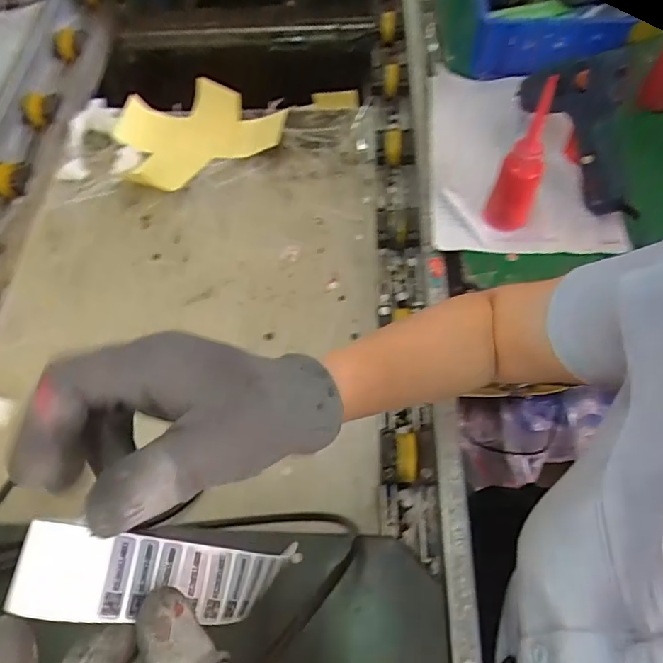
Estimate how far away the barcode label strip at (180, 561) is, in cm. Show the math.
Endpoints: (21, 548), (298, 562)
Real span ≈ 11.5 cm
Span in the image = √((298 − 21)² + (562 − 548)²) = 277 px
Focal length ≈ 510 px
Distance from the camera = focal length × real span / span in the image = 510 × 11.5 / 277 = 21.2 cm
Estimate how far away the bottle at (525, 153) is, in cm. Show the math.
Endpoints: (551, 76), (501, 230)
Real span ≈ 16.0 cm
Span in the image = √((551 − 501)² + (230 − 76)²) = 162 px
Distance from the camera = focal length × real span / span in the image = 510 × 16.0 / 162 = 50.4 cm
